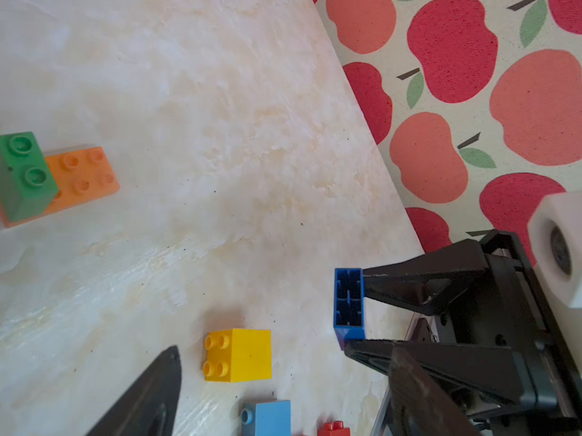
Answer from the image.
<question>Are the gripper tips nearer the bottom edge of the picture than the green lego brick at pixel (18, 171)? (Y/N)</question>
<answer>Y</answer>
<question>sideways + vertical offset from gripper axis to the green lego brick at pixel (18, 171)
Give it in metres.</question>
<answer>Left: 0.128 metres, then up: 0.028 metres</answer>
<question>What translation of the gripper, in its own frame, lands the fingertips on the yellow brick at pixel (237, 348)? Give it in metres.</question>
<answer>Left: 0.034 metres, then down: 0.107 metres, then forward: 0.085 metres</answer>
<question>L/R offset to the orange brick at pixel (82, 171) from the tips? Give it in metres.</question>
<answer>Left: 0.129 metres</answer>
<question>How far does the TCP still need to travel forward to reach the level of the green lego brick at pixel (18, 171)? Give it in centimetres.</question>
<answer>7.2 centimetres</answer>
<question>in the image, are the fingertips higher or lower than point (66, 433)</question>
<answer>Higher</answer>
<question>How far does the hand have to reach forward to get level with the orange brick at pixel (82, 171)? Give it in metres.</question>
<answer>0.117 metres</answer>
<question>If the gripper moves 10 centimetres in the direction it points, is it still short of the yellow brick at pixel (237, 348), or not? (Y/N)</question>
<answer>N</answer>
